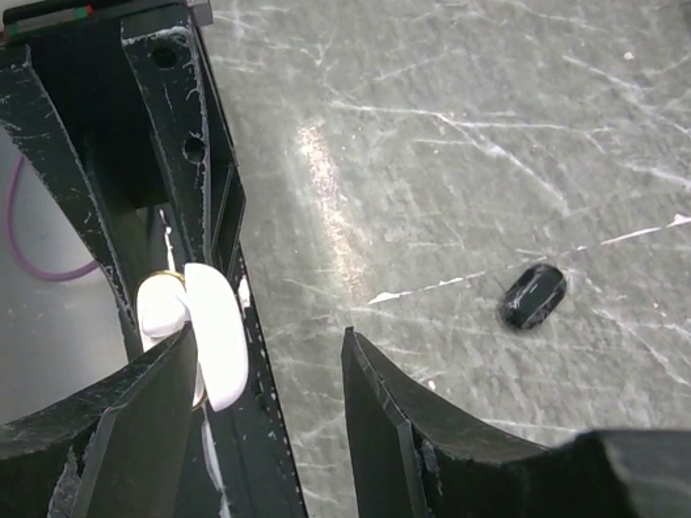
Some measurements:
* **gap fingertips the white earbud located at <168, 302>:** 2.1in
